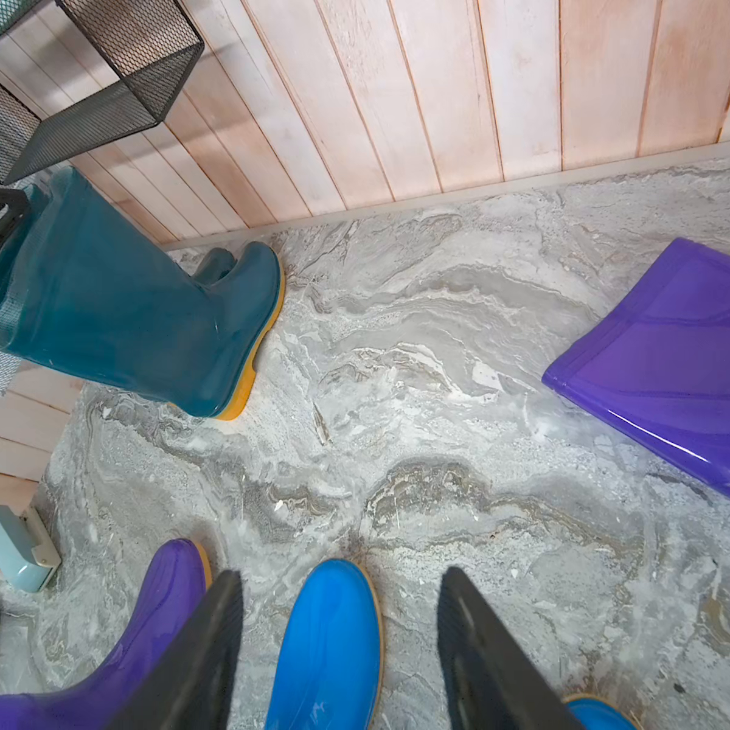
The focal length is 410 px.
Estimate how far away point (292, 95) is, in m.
0.482
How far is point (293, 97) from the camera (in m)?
0.483
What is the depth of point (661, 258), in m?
0.330
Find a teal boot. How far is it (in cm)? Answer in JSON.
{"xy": [328, 675], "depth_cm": 32.1}
